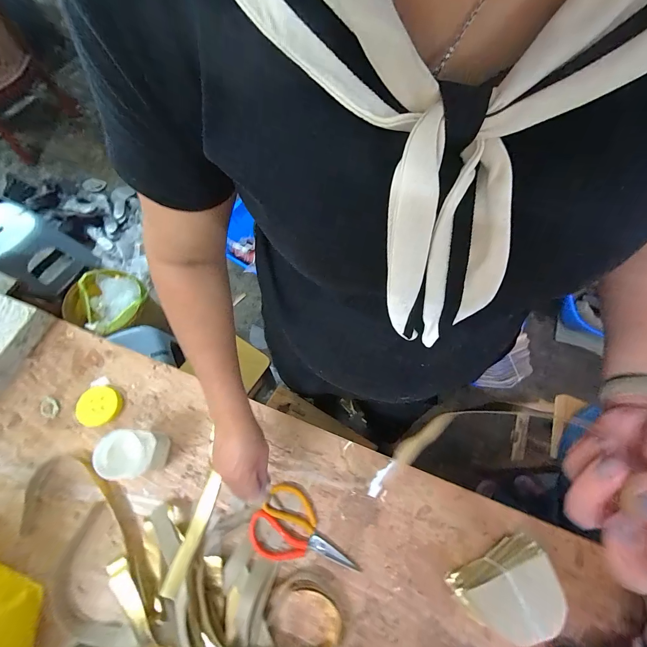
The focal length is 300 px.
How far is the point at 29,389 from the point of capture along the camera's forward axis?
0.575 meters

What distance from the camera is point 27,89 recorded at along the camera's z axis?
184.0cm

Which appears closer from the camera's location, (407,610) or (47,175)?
(407,610)

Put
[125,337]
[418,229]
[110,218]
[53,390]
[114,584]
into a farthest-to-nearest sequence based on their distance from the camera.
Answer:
1. [110,218]
2. [125,337]
3. [53,390]
4. [114,584]
5. [418,229]

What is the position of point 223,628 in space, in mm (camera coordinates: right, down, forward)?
(-149, 457, 445)

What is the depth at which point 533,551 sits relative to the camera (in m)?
0.454

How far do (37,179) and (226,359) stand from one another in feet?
6.321

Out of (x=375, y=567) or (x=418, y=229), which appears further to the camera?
(x=375, y=567)

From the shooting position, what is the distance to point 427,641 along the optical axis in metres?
0.464

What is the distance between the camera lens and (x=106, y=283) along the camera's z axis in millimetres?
1097

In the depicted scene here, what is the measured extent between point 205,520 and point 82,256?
1.474 metres

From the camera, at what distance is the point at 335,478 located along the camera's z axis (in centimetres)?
54.5

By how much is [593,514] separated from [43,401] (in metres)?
0.797

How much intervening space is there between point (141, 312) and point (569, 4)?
1.260 meters

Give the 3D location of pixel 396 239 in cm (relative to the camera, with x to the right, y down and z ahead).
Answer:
(3.6, -4.2, 14.8)

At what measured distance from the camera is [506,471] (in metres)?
1.183

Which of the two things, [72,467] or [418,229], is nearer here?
[418,229]

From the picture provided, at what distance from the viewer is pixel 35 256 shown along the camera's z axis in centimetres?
131.7

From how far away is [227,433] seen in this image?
0.397 m

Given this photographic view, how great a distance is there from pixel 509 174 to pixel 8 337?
802 millimetres

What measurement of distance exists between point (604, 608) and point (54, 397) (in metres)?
1.024

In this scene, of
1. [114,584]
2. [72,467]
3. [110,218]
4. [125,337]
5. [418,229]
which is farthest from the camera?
[110,218]

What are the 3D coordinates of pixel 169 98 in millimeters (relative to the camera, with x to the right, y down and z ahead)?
(-81, -118, 156)
